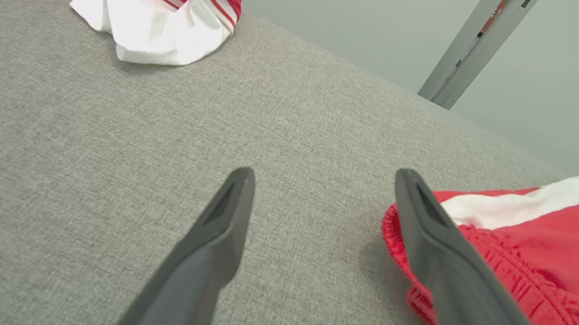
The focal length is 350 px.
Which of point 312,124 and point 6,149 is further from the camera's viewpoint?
point 312,124

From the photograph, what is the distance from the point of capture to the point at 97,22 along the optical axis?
25.9 centimetres

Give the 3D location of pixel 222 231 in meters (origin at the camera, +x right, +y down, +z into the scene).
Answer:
(-0.015, 0.016, 0.081)

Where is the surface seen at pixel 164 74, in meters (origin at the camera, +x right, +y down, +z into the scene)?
(-0.086, -0.061, 0.248)

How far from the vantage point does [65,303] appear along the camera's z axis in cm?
14.0

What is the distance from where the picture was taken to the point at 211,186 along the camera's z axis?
0.639ft

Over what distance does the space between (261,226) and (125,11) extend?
0.170m

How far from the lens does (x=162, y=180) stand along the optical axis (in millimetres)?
188

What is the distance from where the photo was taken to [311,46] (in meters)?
0.379

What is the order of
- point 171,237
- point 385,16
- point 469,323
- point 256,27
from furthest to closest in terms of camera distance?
1. point 385,16
2. point 256,27
3. point 171,237
4. point 469,323

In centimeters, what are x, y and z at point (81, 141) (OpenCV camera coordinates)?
(-10.8, -1.1, 19.0)

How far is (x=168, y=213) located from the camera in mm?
176

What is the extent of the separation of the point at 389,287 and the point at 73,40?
0.259 m

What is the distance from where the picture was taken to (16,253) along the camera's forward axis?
0.146 meters

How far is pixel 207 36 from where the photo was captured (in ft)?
0.921

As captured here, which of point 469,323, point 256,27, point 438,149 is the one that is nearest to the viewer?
point 469,323

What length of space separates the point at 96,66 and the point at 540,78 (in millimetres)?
704

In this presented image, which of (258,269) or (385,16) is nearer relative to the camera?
(258,269)

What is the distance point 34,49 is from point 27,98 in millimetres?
50

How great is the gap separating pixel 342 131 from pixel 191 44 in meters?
0.133

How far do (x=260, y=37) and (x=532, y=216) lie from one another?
27.7cm

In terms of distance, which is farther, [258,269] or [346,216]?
[346,216]

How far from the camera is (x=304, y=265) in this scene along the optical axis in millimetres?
178
